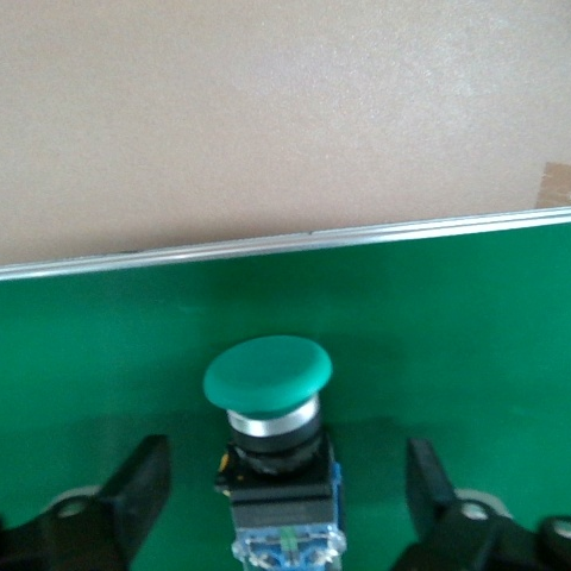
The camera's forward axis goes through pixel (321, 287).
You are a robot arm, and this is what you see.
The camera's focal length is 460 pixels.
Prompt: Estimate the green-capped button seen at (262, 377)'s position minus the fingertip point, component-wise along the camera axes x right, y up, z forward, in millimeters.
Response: (-8, 31, -17)

